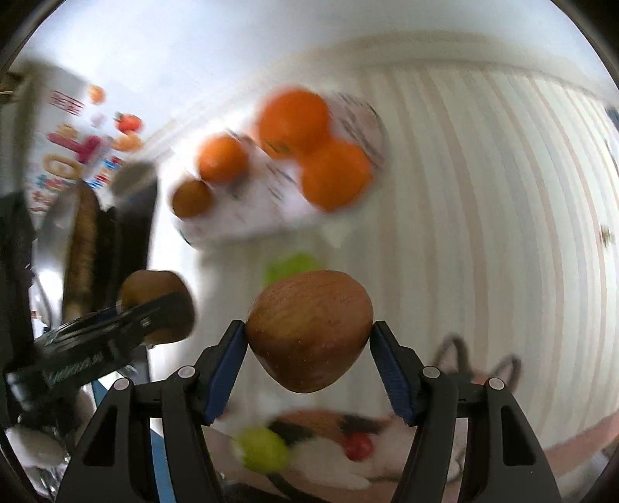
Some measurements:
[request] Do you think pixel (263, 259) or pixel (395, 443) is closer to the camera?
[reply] Pixel (395, 443)
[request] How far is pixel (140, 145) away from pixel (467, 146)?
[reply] 550 mm
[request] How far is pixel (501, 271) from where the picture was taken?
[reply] 158 mm
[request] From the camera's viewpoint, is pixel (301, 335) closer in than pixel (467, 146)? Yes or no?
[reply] Yes
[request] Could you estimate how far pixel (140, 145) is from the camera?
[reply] 359 mm
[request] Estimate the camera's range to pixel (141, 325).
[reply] 111 mm
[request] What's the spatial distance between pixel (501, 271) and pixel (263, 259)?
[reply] 236 mm
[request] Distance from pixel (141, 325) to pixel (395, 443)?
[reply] 232 mm
